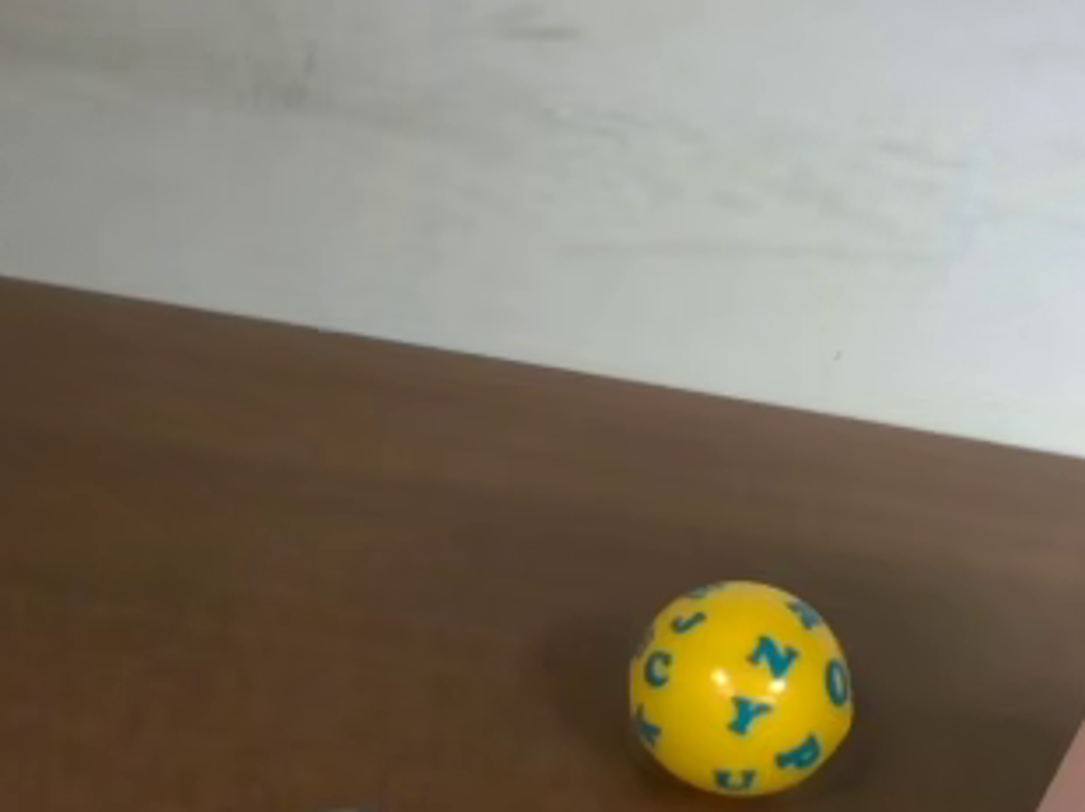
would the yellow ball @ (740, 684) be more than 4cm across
Yes.
